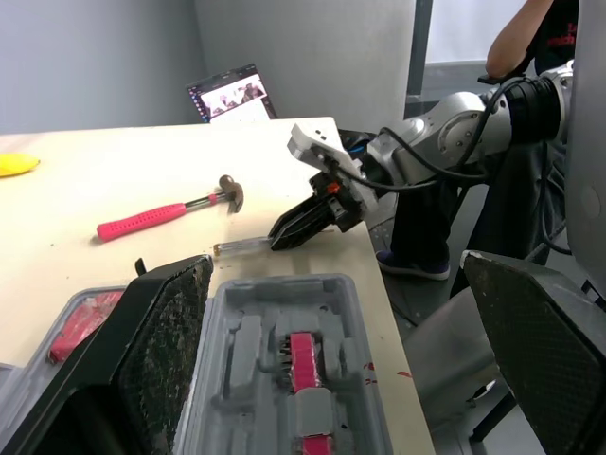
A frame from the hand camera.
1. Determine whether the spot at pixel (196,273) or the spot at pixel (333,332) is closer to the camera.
The spot at pixel (196,273).
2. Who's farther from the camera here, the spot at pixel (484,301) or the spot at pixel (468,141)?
The spot at pixel (468,141).
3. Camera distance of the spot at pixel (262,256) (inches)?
14.9 inches.
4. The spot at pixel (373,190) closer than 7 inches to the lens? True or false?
False.
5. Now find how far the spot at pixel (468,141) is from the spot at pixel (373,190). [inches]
3.7 inches.
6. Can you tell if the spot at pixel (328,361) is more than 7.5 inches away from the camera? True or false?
True.
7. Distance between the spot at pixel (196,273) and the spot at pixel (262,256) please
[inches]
11.4 inches.
